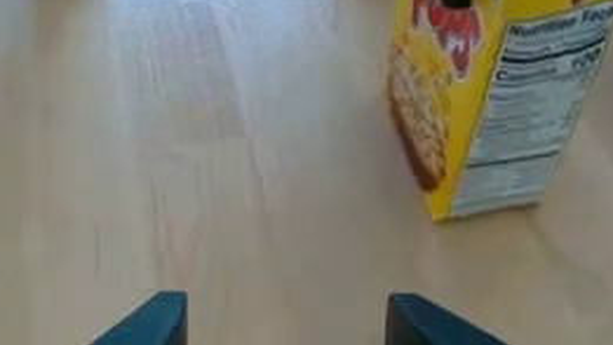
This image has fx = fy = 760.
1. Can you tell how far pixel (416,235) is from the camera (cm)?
It's roughly 29.2 cm from the lens.
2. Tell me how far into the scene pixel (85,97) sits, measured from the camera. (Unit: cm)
About 33.2 cm from the camera.
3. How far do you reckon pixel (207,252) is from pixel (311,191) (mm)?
49 mm or so.
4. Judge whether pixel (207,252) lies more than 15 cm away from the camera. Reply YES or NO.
YES
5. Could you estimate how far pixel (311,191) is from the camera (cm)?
Estimated at 30.3 cm.
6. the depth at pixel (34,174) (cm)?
Its depth is about 30.1 cm.
